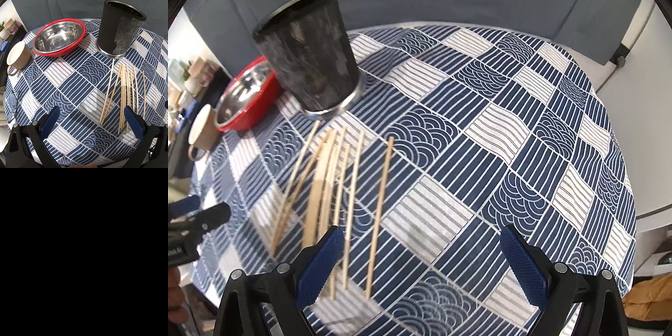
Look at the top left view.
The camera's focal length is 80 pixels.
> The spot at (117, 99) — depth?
0.205 meters.
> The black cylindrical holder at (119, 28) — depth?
0.128 meters.
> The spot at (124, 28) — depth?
0.122 meters.
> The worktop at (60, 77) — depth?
0.227 meters.
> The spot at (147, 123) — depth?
0.056 meters.
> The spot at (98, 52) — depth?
0.246 meters.
